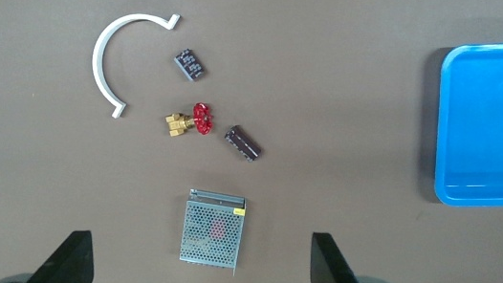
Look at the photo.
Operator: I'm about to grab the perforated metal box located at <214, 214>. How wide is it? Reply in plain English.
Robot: Looks like 9.8 cm.
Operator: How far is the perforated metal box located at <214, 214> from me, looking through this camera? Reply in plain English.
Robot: Close to 62.4 cm.
